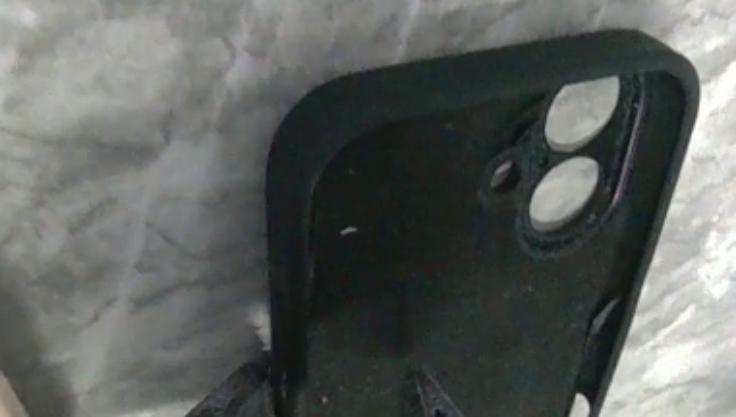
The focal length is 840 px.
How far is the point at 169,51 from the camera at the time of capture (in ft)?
0.359

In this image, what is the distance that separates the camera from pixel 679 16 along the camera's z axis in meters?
0.148

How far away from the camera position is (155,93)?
0.365ft

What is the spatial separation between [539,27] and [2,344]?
0.095 m

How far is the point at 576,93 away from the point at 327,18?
0.048m

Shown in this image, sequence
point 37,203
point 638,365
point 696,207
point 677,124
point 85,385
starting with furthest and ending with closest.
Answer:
point 638,365 > point 696,207 > point 677,124 > point 85,385 > point 37,203

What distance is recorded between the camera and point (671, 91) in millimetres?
148

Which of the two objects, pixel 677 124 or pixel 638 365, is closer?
pixel 677 124

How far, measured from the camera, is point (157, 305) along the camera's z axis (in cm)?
13.0

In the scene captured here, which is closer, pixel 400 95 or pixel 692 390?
pixel 400 95

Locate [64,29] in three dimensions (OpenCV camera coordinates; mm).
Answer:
(-36, -21, 102)

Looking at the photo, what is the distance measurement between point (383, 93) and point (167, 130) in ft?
0.101

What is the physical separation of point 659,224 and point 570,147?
0.103ft

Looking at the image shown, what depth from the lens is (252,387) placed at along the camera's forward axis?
4.99 inches

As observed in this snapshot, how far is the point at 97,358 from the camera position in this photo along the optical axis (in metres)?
0.131

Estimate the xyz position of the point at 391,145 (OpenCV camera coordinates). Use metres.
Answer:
(0.004, -0.009, 0.127)

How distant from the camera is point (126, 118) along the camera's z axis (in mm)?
112

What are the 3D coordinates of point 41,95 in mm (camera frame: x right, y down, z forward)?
(-40, -14, 105)

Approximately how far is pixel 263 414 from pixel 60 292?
3.8 cm

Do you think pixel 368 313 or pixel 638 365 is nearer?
pixel 368 313

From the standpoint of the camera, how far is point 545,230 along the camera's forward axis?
15.6cm

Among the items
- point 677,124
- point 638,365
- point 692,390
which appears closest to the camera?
point 677,124

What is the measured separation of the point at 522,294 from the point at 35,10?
0.333 feet
